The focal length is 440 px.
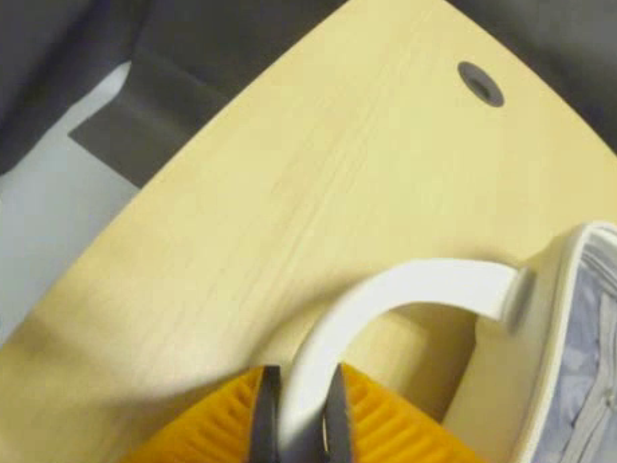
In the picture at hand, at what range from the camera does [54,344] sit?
0.456 ft

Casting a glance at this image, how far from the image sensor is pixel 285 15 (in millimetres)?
802

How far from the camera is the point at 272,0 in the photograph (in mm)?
787

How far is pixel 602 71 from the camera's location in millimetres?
600

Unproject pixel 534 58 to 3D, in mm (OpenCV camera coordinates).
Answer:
(421, -349, 650)

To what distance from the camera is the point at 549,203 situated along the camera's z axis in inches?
13.38

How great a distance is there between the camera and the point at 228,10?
0.843 meters

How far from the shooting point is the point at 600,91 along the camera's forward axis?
628 mm

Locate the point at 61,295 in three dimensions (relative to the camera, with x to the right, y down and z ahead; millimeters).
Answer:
(-96, 31, 147)

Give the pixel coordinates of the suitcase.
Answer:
[612, 371]

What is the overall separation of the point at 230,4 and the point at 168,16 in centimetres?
20.4

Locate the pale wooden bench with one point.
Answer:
(276,210)

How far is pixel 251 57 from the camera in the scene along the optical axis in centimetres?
91.3
